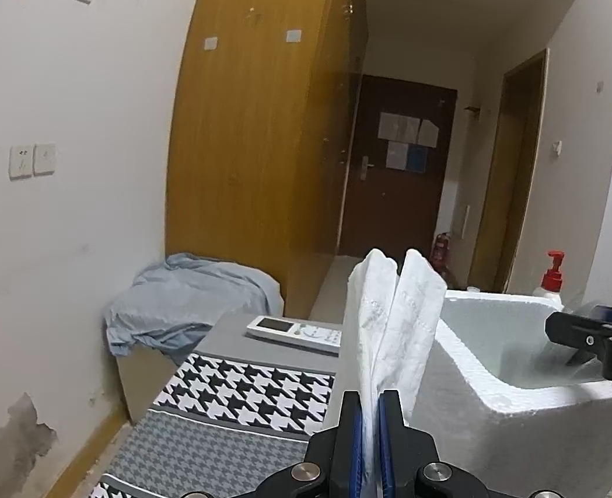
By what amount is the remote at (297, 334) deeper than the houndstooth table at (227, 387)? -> 108 millimeters.
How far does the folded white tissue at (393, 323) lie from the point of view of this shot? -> 131 millimeters.
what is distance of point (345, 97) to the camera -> 2557 millimeters.
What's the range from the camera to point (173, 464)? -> 270 millimeters.
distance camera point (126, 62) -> 1038 millimeters.
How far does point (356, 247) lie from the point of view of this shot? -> 4012 millimeters.
